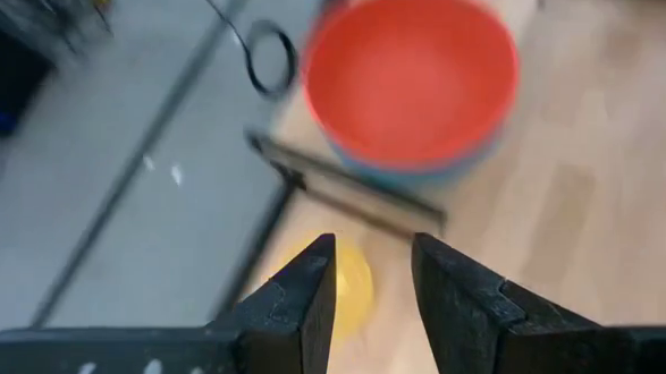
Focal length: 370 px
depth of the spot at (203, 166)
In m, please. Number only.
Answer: 1.59
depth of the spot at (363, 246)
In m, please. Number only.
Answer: 0.48
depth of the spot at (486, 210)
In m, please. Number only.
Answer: 0.45
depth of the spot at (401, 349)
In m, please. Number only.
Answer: 0.43
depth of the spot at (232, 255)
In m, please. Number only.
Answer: 1.44
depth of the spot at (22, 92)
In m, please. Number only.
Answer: 1.88
